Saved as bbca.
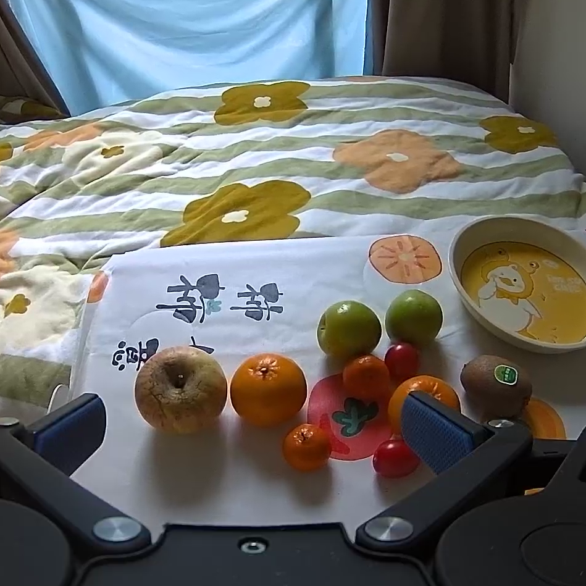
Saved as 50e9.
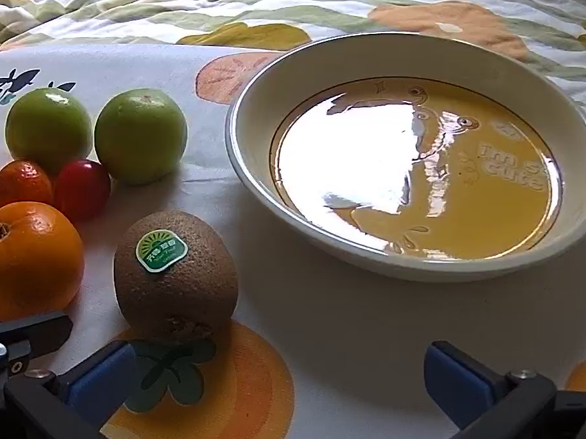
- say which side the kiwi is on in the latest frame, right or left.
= left
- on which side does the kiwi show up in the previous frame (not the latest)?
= right
